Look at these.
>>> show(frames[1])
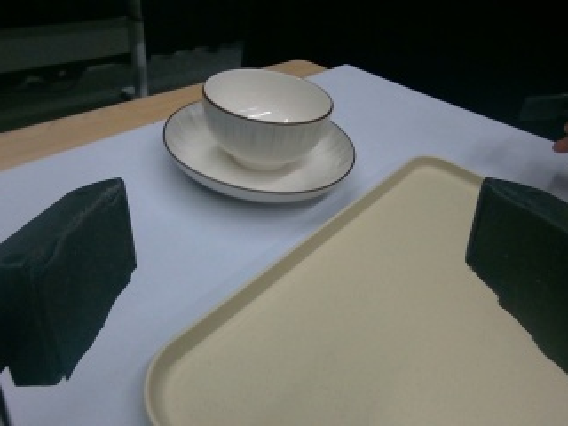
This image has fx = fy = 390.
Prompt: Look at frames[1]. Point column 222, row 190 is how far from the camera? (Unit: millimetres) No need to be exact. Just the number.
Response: 305

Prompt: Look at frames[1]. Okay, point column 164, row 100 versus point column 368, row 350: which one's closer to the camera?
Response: point column 368, row 350

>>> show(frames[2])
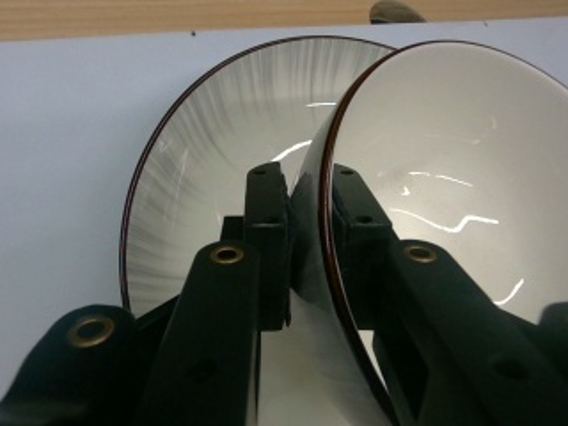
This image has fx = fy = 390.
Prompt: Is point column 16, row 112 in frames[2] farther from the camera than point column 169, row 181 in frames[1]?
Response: No

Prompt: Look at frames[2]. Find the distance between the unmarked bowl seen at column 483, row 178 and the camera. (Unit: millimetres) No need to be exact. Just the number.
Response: 134

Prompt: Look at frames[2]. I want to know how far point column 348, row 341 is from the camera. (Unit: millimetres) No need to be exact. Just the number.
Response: 71

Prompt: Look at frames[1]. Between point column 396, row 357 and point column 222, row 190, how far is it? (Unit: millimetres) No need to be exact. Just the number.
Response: 173

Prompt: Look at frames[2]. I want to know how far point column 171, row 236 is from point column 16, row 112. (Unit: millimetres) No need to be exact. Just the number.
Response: 78

